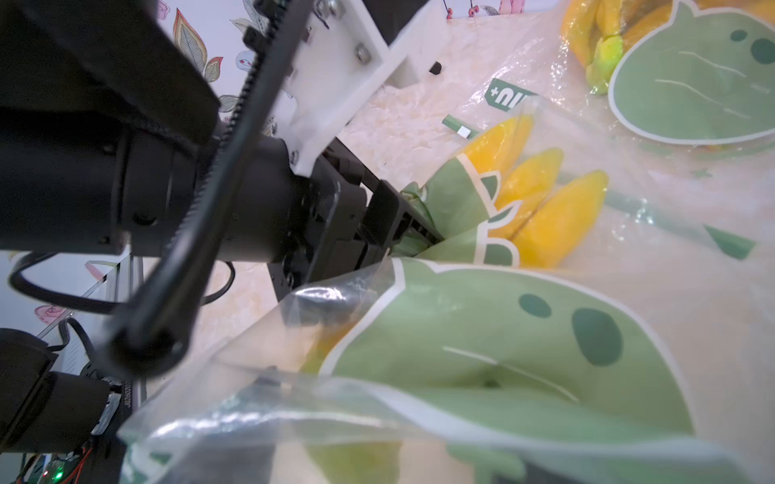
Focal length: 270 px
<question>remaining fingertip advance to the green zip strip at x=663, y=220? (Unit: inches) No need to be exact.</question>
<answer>4 inches</answer>
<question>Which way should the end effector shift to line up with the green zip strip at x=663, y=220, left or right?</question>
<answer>right</answer>
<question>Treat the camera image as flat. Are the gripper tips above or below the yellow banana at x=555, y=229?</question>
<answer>below</answer>
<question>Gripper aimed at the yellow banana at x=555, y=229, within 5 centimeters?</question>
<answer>no</answer>
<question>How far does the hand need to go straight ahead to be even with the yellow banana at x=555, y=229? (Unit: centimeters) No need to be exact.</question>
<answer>8 centimeters</answer>
